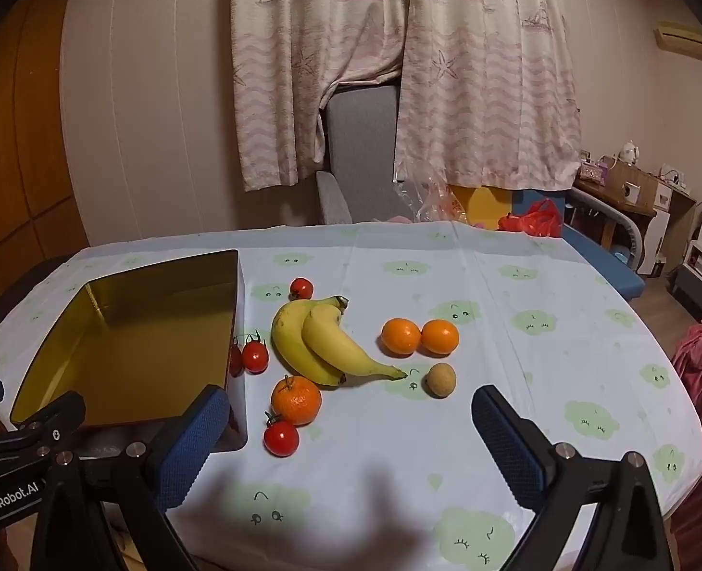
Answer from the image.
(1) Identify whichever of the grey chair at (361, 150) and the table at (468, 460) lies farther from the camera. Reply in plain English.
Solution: The grey chair is more distant.
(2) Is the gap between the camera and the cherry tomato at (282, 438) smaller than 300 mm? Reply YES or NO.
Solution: YES
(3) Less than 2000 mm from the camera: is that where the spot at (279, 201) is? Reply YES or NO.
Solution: YES
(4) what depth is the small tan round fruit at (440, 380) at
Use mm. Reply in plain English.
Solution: 245 mm.
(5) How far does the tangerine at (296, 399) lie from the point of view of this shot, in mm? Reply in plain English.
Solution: The tangerine at (296, 399) sits about 215 mm away.
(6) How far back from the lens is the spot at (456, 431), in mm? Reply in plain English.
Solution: 219 mm, roughly.
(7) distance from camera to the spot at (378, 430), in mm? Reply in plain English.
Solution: 225 mm, roughly.
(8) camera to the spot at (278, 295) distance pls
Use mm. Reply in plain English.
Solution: 400 mm.
